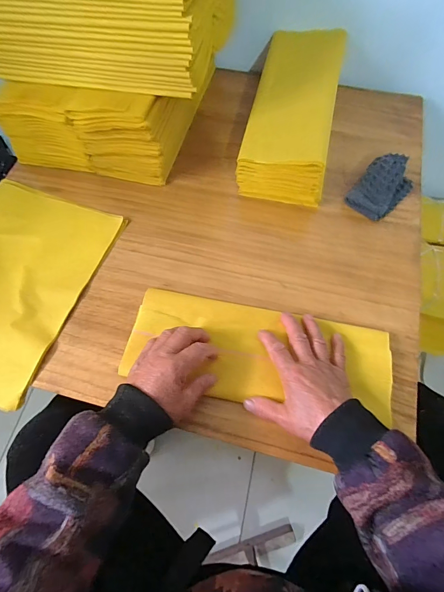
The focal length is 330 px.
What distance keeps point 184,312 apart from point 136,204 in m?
0.21

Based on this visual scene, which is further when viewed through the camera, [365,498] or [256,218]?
[256,218]

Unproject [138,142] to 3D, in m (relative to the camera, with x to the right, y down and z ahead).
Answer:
(-0.121, -0.221, 0.475)

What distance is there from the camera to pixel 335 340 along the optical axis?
40.9 cm

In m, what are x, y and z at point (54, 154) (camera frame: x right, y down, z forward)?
(-0.274, -0.231, 0.538)

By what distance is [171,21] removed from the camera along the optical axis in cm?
38.3

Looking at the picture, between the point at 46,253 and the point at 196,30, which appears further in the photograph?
the point at 46,253

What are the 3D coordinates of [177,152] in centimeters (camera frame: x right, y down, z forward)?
(-7.6, -24.4, 56.1)

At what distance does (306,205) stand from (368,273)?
14.0cm

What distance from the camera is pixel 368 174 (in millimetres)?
500

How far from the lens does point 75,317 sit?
44.6 centimetres

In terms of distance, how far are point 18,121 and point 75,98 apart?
0.345 ft

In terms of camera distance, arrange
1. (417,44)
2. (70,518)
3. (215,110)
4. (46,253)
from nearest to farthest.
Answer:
(70,518) < (46,253) < (215,110) < (417,44)

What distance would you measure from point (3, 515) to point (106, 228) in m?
0.36

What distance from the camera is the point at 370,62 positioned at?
106.4 centimetres

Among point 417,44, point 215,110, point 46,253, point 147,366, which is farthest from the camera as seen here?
point 417,44

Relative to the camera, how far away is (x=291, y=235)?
0.50 meters

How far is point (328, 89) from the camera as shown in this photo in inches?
20.55

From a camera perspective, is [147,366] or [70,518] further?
[147,366]

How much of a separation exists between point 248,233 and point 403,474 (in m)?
0.35

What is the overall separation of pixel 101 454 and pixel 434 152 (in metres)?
1.31

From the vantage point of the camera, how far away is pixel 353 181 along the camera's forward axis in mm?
523

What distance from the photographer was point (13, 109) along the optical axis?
46.1cm
